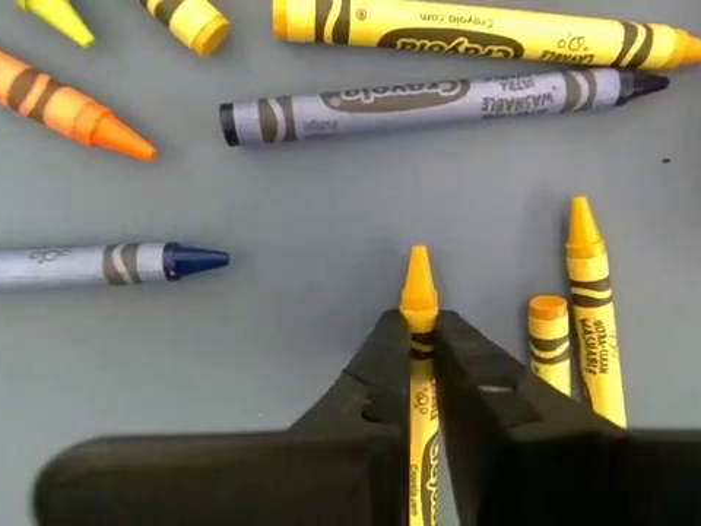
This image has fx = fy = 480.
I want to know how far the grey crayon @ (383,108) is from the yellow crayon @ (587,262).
Approximately 55 millimeters.
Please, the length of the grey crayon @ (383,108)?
Approximately 90 millimeters.
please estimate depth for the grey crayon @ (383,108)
Approximately 91 millimeters.
